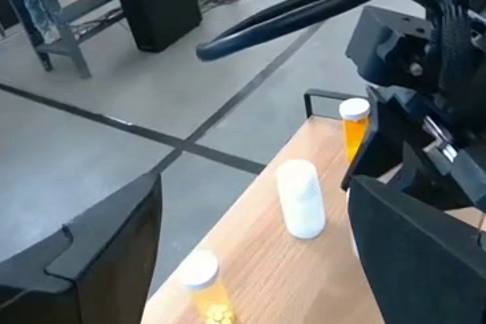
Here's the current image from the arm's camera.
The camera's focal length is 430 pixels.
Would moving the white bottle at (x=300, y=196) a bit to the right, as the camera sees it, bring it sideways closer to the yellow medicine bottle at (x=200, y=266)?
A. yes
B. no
B
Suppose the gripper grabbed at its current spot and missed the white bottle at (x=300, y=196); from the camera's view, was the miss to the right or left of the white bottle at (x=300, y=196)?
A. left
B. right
A
